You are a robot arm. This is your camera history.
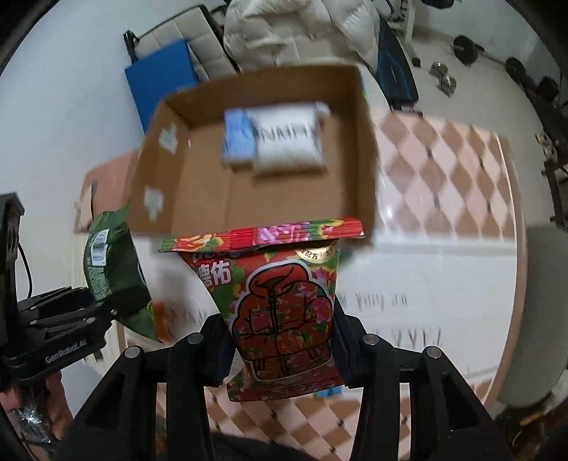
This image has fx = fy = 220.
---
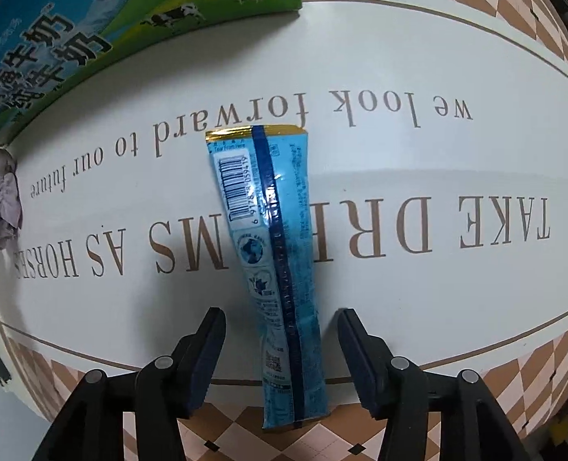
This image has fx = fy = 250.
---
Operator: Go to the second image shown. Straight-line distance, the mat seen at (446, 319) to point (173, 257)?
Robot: ~14.1 cm
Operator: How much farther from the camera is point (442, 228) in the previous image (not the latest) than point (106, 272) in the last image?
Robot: 15.0 cm
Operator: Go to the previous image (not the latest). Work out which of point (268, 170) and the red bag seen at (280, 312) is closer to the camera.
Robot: The red bag seen at (280, 312)
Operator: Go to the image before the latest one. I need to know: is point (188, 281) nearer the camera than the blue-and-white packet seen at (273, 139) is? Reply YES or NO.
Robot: NO
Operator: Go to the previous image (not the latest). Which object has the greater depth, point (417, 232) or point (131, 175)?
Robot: Point (131, 175)
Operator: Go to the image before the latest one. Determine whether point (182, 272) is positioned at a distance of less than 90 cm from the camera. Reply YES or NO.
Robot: YES
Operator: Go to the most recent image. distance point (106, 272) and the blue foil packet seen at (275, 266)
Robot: ~10.2 cm
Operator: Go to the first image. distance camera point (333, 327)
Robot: ~8.8 cm
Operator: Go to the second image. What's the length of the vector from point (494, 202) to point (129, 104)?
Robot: ~19.7 cm
